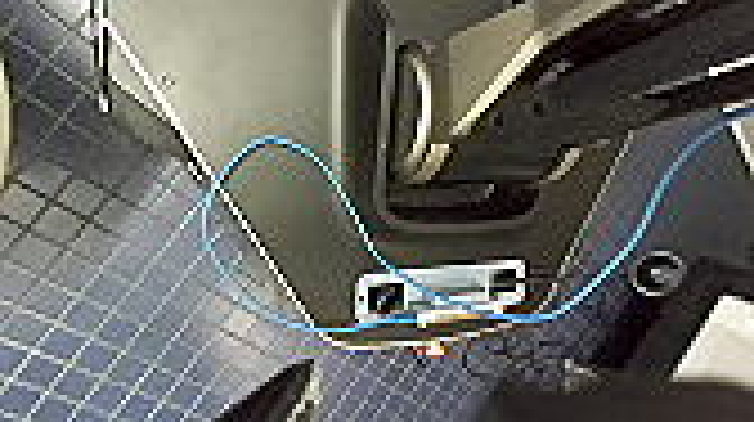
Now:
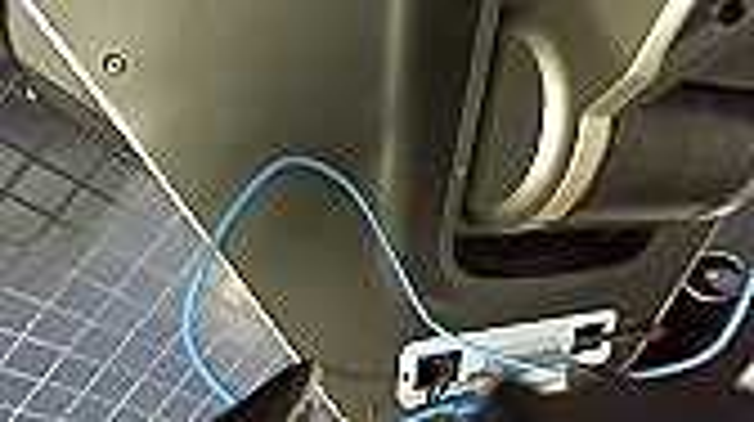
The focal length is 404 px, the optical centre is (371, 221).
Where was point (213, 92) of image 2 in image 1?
[226, 97]
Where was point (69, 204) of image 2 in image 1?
[101, 210]
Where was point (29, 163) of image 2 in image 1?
[73, 177]
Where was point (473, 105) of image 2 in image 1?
[387, 101]
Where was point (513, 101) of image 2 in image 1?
[409, 96]
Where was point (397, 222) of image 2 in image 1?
[347, 183]
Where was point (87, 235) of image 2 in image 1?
[114, 236]
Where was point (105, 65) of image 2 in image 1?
[163, 81]
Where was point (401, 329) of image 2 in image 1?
[355, 264]
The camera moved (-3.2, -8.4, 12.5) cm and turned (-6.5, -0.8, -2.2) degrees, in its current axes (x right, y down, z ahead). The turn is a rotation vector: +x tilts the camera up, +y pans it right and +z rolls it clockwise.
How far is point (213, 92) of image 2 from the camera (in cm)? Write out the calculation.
In image 1: (226, 97)
Lens distortion: small
Without the rotation = (226, 97) rotated by (6.5, 0.8, 2.2) degrees = (232, 40)
Disparity in y = 40 − 92 = -52 px
Pixels from centre = 40 − 221 = -181 px
Depth = (focal length × move down − pixels from centre × move ahead) ÷ disparity = (404 × (-8.4) − (-181) × 12.5) ÷ (-52) = (-3393.6 − (-2262.5)) ÷ (-52) = -1131.1 ÷ (-52) = 21.8 cm
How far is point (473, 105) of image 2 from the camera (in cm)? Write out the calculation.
In image 1: (387, 101)
Lens distortion: small
Without the rotation = (387, 101) rotated by (6.5, 0.8, 2.2) degrees = (399, 50)
Disparity in x = 399 − 473 = -74 px
Pixels from centre = 399 − 371 = 28 px
Depth = (focal length × move right − pixels from centre × move ahead) ÷ disparity = (404 × (-3.2) − 28 × 12.5) ÷ (-74) = (-1292.8 − 350) ÷ (-74) = -1642.8 ÷ (-74) = 22.2 cm
